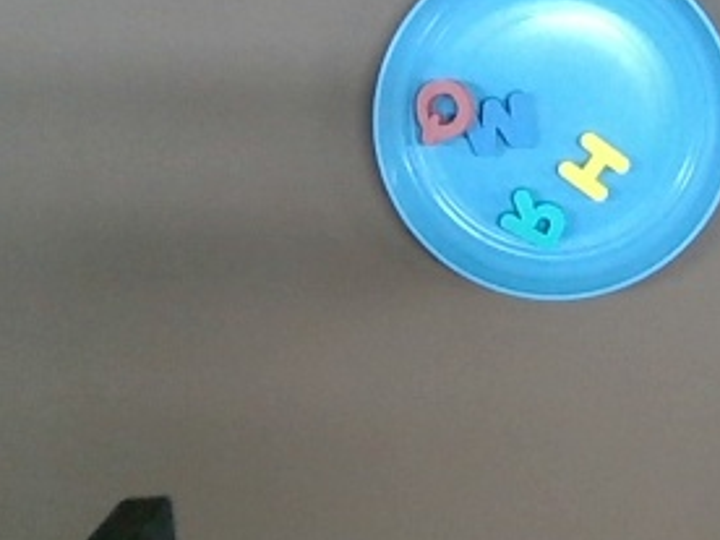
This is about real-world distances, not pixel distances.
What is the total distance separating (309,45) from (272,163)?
7.0 cm

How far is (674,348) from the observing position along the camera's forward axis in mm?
579

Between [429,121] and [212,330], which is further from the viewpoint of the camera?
[212,330]

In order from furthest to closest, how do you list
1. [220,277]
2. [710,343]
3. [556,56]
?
[220,277] > [710,343] > [556,56]

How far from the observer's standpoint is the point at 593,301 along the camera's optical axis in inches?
22.79

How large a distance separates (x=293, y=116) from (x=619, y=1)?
0.631ft

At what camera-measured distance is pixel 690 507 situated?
608 mm

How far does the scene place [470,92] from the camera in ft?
1.802

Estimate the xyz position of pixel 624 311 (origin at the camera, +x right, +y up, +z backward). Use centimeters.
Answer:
(15.3, -2.5, -57.7)

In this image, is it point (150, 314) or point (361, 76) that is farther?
point (150, 314)

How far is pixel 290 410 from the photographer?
63.1 centimetres

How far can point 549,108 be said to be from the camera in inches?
21.49

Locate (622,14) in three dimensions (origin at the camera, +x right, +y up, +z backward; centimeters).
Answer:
(14.1, 13.8, -52.3)

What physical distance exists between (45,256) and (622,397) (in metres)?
0.345

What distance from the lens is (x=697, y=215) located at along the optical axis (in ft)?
1.752

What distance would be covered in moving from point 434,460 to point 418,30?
0.851 feet

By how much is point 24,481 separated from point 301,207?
0.804 feet

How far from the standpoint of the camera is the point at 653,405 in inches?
23.30

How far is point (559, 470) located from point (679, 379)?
9.2 centimetres

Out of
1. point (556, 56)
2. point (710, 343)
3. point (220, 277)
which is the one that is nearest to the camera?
point (556, 56)

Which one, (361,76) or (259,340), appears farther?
(259,340)

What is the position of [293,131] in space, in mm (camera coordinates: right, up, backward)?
(-36, 78, -579)

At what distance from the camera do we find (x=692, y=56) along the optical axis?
1.702ft
